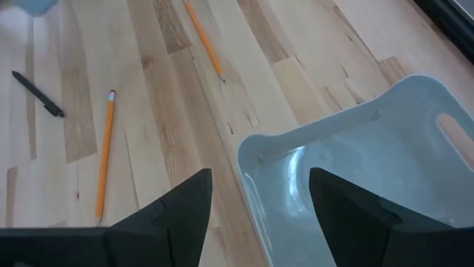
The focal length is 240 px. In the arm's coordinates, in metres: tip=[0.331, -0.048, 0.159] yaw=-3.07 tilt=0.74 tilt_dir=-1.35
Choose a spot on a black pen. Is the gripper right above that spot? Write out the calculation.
Black pen: at (53, 108)
Going straight down, the gripper lands at: (267, 208)
Offset right in the image ≈ -0.309 m
Offset up in the image ≈ 0.142 m
Image right, in the arm's axes = (cos(yaw), sin(yaw)) = (cos(-3.07), sin(-3.07)) = (-0.997, -0.072)
Image up, in the arm's axes = (-sin(yaw), cos(yaw)) = (0.072, -0.997)
Move = offset right × image right + offset up × image up = -0.309 × (-0.997, -0.072) + 0.142 × (0.072, -0.997) = (0.318, -0.119) m
New position = tip + move = (0.331, -0.048) + (0.318, -0.119) = (0.649, -0.167) m
Distance to move = √(0.318² + (-0.119)²) = 0.340 m
Lined up (within 0.02 m)? 0.340 ≥ 0.02, so no
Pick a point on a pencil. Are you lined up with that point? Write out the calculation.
Pencil: at (104, 160)
Going straight down, the gripper lands at: (267, 208)
Offset right in the image ≈ -0.210 m
Offset up in the image ≈ 0.061 m
Image right, in the arm's axes = (cos(yaw), sin(yaw)) = (cos(-3.07), sin(-3.07)) = (-0.997, -0.072)
Image up, in the arm's axes = (-sin(yaw), cos(yaw)) = (0.072, -0.997)
Move = offset right × image right + offset up × image up = -0.210 × (-0.997, -0.072) + 0.061 × (0.072, -0.997) = (0.214, -0.046) m
New position = tip + move = (0.331, -0.048) + (0.214, -0.046) = (0.545, -0.094) m
Distance to move = √(0.214² + (-0.046)²) = 0.219 m
Lined up (within 0.02 m)? 0.219 ≥ 0.02, so no
